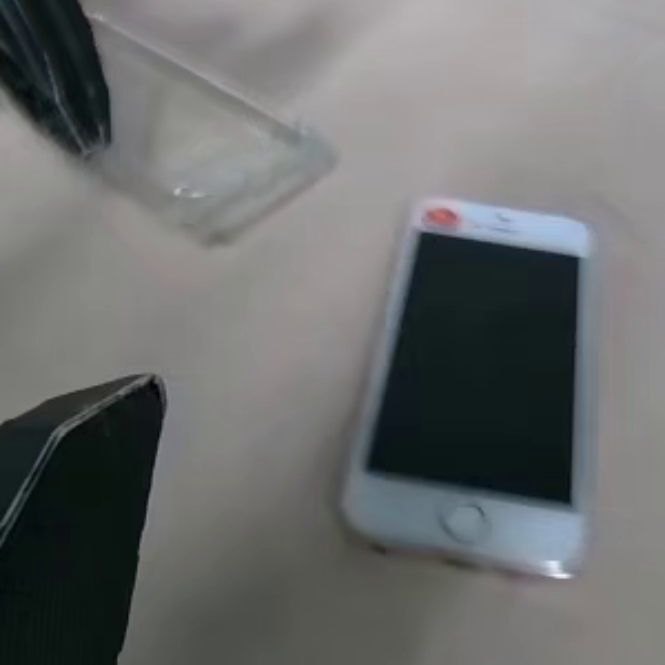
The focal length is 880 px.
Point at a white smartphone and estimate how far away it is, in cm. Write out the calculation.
Position in the image: (471, 457)
Edge pixels: (373, 363), (589, 403)
Size in pixels = sqrt((589 - 373)^2 + (403 - 363)^2) = 220 px
Physical size: about 5.5 cm
Distance = focal length * physical size / size in pixels = 880 * 5.5 / 220 = 22.0 cm
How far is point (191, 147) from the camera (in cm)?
28.8
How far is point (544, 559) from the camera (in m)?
0.189
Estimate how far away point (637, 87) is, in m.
0.322
